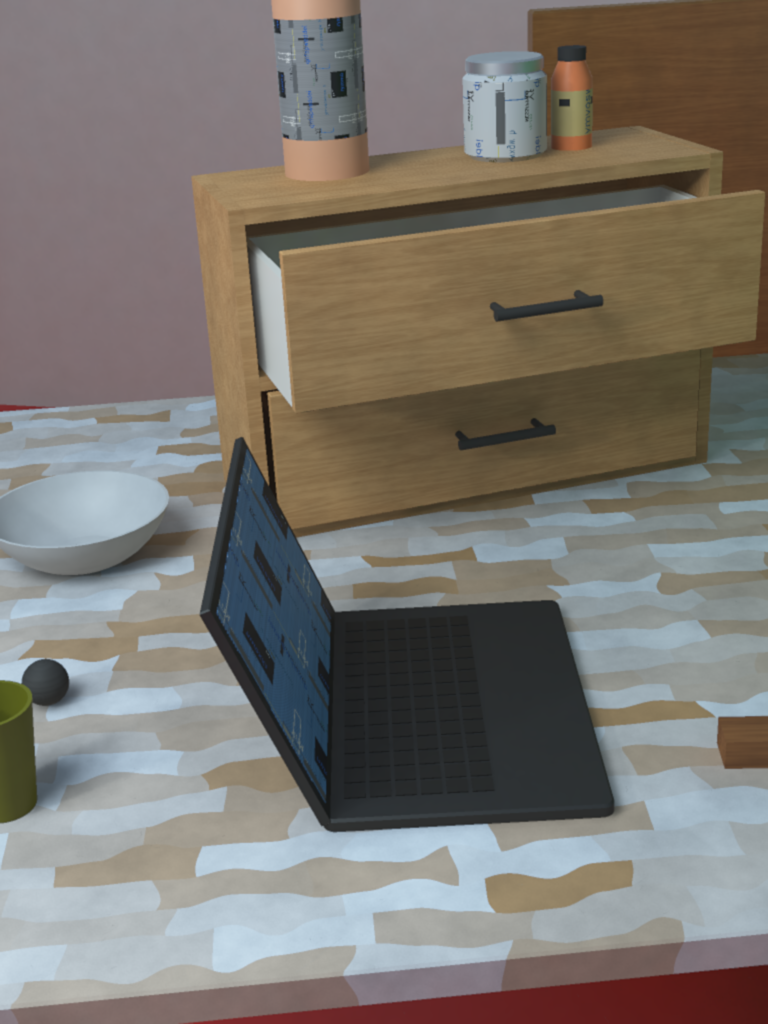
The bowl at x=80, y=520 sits 4.9 ft from the camera.
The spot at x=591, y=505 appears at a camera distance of 4.9 ft.
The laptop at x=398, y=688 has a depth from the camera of 3.8 ft.
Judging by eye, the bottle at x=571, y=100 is 4.8 ft from the camera.
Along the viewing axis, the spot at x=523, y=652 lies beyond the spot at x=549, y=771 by 0.5 ft.
